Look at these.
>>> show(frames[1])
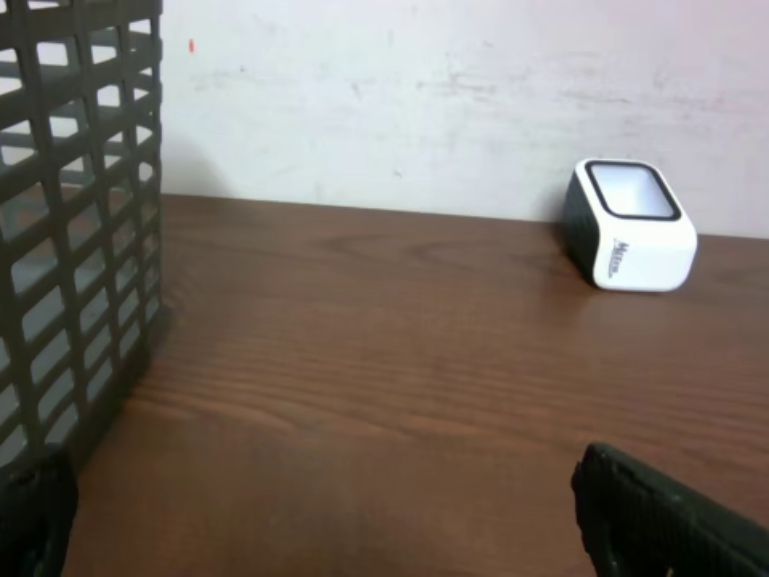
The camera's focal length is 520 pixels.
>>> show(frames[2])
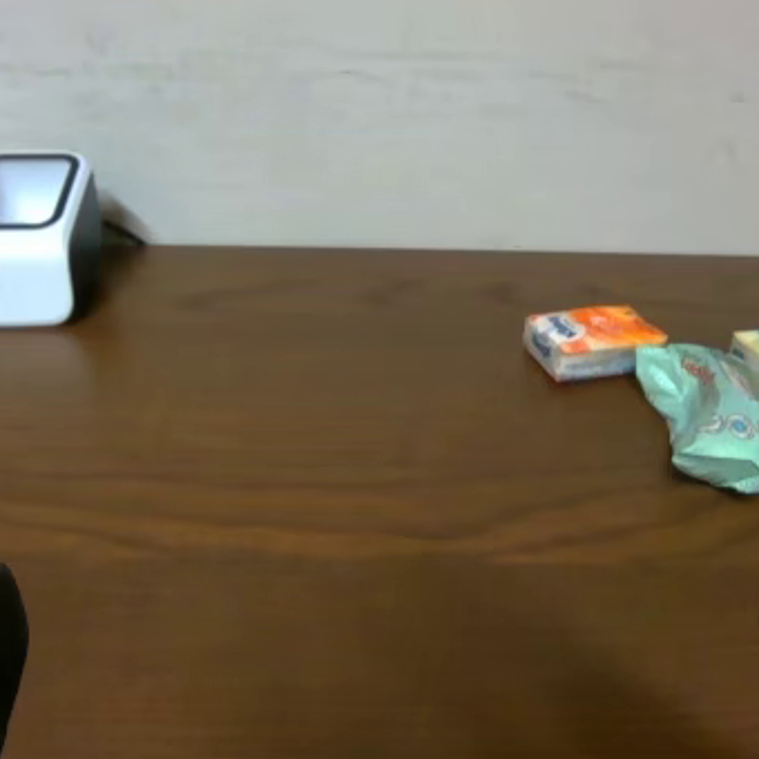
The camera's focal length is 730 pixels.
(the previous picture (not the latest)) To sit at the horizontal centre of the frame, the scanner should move left.
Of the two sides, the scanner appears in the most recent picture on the left.
